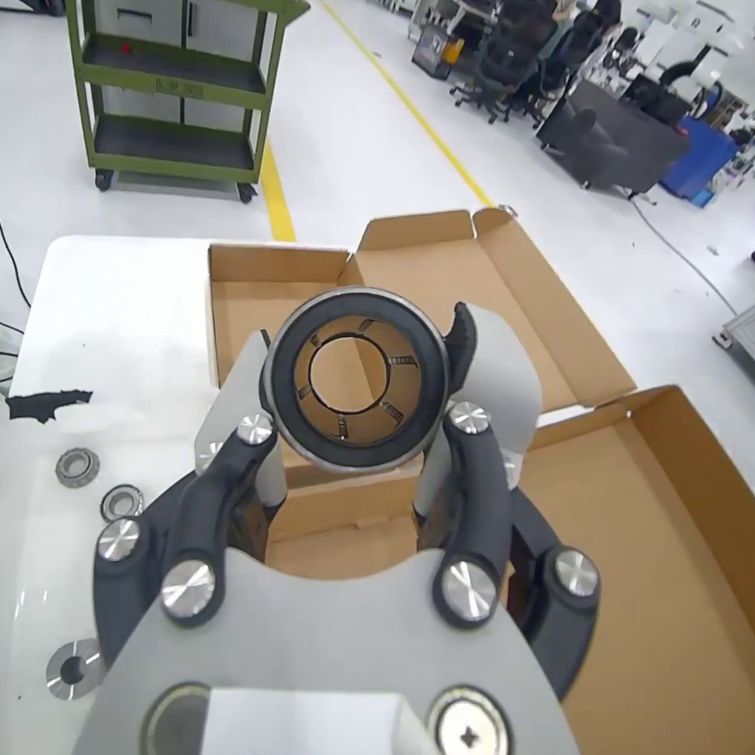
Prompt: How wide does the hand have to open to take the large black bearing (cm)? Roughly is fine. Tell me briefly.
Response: Around 5 cm across.

